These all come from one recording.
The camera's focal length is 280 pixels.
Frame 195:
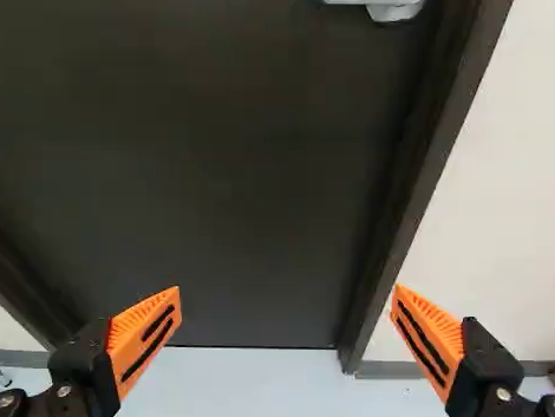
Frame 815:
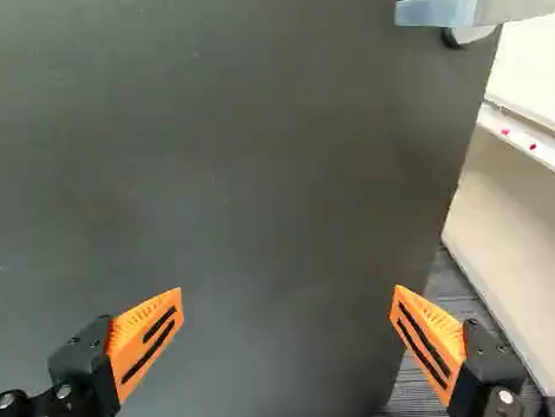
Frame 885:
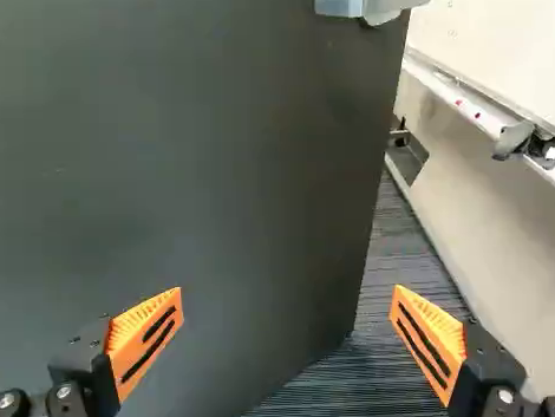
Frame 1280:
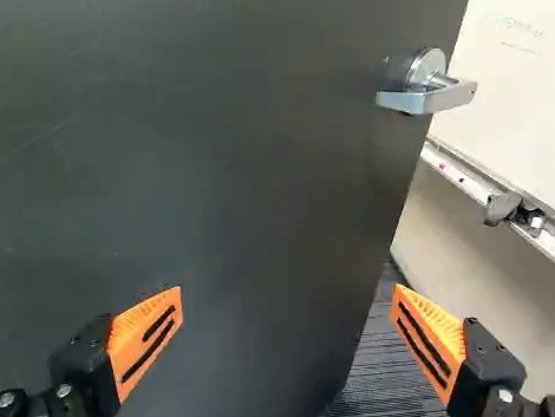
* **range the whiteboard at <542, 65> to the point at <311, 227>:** 772 mm
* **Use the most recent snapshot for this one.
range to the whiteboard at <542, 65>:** 703 mm
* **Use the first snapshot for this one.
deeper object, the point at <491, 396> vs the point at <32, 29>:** the point at <32, 29>
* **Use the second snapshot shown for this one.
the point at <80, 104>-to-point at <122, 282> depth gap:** 64 mm
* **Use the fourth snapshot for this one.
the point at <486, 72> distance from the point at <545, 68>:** 199 mm
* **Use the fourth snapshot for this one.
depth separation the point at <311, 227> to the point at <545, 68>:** 282 mm
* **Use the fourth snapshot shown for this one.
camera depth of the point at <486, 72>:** 882 mm
